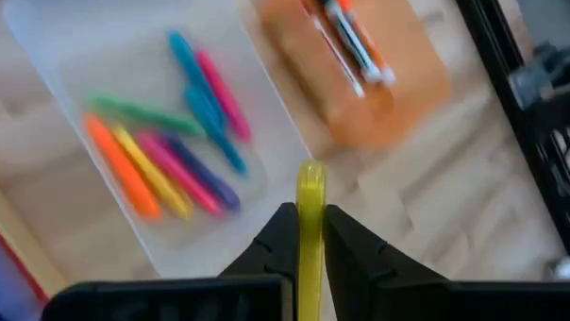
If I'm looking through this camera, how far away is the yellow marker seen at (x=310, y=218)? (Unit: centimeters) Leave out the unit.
10.3
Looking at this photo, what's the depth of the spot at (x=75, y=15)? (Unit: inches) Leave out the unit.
9.0
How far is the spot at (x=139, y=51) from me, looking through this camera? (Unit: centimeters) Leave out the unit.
24.6
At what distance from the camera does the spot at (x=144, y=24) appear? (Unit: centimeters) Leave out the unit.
25.1
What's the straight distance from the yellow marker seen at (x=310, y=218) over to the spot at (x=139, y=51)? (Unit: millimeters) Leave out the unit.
219
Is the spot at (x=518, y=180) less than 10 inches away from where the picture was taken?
no
